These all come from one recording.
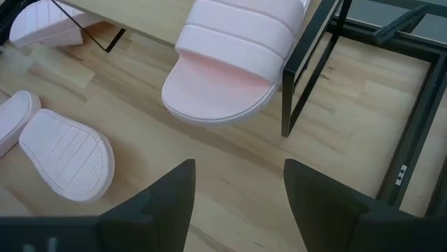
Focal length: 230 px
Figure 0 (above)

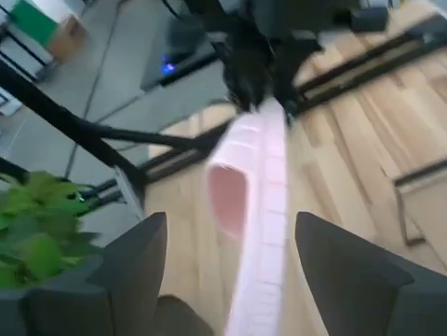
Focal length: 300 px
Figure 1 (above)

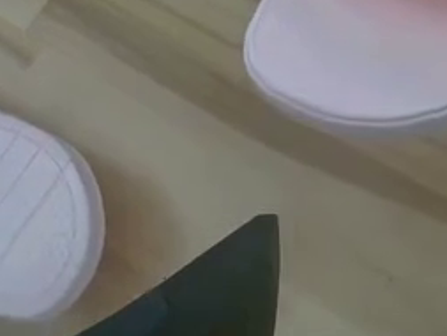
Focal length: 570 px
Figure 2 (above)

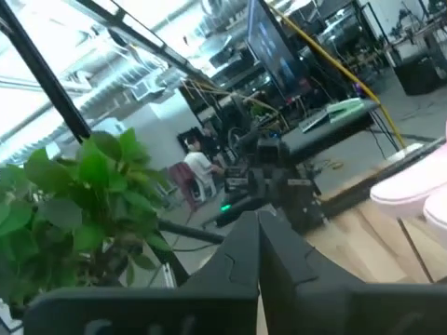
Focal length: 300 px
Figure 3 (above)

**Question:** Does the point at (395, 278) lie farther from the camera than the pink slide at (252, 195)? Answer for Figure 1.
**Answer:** no

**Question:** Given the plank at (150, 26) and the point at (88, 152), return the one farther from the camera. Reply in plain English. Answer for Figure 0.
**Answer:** For the plank at (150, 26) versus the point at (88, 152), the deeper object is the point at (88, 152).

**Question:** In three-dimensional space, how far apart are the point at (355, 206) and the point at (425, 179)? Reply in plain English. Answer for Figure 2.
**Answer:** In the real scene, the point at (355, 206) and the point at (425, 179) are separated by 46 millimetres, point to point.

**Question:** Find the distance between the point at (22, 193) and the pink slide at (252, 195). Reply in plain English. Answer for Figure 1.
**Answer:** Taking depth into account, the point at (22, 193) and the pink slide at (252, 195) are 222 millimetres apart.

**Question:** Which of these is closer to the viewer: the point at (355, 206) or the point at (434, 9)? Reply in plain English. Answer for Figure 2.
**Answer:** For the point at (355, 206) versus the point at (434, 9), closer to the camera is the point at (434, 9).

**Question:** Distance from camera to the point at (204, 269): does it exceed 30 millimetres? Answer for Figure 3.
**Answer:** yes

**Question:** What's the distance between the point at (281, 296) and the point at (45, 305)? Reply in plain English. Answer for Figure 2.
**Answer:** The distance separating the point at (281, 296) and the point at (45, 305) is roughly 132 millimetres.

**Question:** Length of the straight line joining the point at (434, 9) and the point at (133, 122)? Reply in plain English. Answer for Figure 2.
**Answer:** The 3D distance between the point at (434, 9) and the point at (133, 122) comes to 297 millimetres.

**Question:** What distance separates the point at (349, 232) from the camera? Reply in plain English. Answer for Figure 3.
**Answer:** Along the camera's viewing axis, the point at (349, 232) is 654 millimetres out.

